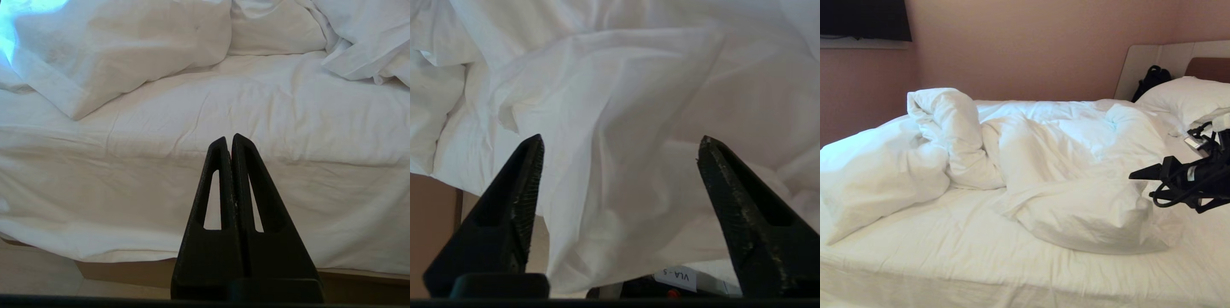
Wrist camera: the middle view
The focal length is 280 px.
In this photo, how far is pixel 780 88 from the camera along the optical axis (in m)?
0.239

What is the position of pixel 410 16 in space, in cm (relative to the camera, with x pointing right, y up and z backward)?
(-33.6, 22.6, -43.4)

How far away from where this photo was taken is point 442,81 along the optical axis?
1.846 ft

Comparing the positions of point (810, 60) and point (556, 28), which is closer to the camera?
point (810, 60)

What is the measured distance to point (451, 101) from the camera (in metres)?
0.597

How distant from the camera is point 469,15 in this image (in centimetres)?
35.1

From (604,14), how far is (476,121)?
40.1cm

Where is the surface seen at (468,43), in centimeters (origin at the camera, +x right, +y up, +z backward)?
(-25.2, 18.9, -45.7)

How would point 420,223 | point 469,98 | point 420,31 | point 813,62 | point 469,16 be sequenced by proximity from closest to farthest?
point 813,62 → point 469,16 → point 420,31 → point 469,98 → point 420,223

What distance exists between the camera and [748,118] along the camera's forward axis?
0.251 meters

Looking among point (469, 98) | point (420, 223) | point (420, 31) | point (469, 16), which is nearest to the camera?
point (469, 16)

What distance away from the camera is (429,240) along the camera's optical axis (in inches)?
66.13

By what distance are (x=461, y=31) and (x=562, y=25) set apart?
0.247 metres

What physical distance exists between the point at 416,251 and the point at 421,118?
1.472m

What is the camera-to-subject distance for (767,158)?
9.62 inches

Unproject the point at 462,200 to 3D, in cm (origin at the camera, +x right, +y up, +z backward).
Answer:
(-103.1, -31.8, -181.4)

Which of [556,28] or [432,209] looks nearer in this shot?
[556,28]

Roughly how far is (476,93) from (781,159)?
0.559 metres

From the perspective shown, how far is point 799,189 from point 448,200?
2.005 meters

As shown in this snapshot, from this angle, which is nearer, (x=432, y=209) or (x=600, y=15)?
(x=600, y=15)

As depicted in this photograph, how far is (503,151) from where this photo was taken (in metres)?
0.495

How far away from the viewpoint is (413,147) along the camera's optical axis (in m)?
0.639

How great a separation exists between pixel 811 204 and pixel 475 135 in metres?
0.557
